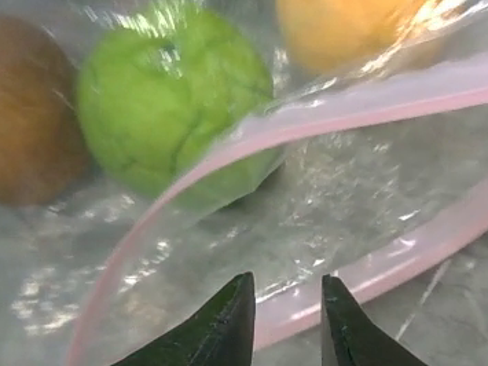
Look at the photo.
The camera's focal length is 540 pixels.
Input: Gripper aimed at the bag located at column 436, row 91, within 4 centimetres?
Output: no
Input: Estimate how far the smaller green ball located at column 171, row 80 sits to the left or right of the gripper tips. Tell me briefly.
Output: About 3.6 centimetres to the left, I think.
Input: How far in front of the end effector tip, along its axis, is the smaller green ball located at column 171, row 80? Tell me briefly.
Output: Roughly 5.8 centimetres ahead of the tips.
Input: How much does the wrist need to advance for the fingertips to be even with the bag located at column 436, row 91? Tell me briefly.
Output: The bag located at column 436, row 91: 2.6 centimetres.
